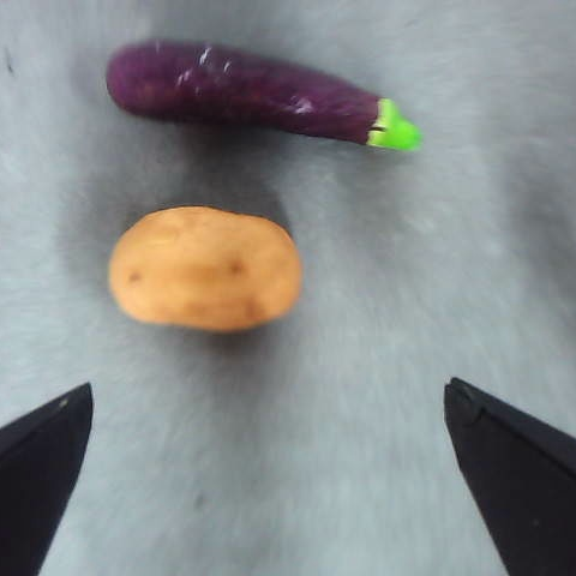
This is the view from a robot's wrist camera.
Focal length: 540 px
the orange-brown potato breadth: 5.9 cm
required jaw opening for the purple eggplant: 3.8 cm
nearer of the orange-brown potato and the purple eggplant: the orange-brown potato
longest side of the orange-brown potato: 9.6 cm
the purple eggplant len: 16.1 cm
